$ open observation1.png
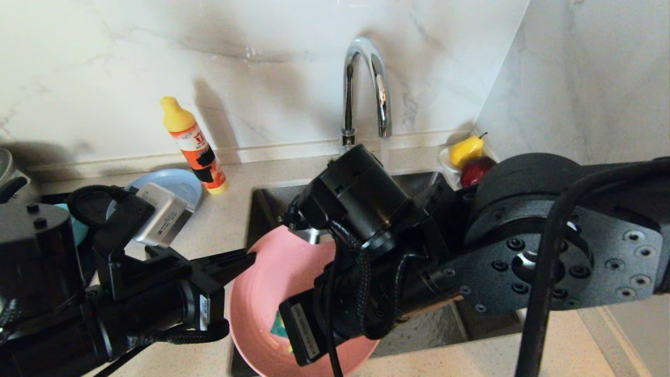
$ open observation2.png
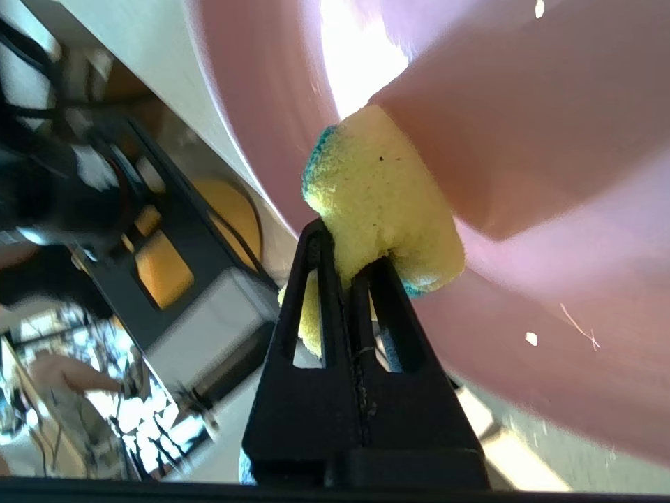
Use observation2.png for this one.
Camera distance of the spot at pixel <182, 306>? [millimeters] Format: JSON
{"value_mm": 404}
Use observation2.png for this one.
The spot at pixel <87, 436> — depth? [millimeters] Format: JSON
{"value_mm": 1418}
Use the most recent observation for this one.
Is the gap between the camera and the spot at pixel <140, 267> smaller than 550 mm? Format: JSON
{"value": true}
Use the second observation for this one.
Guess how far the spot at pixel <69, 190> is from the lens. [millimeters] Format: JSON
{"value_mm": 359}
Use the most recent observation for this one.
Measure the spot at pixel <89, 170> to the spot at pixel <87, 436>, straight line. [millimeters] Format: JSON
{"value_mm": 1390}
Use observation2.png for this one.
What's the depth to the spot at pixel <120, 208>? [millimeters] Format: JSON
{"value_mm": 402}
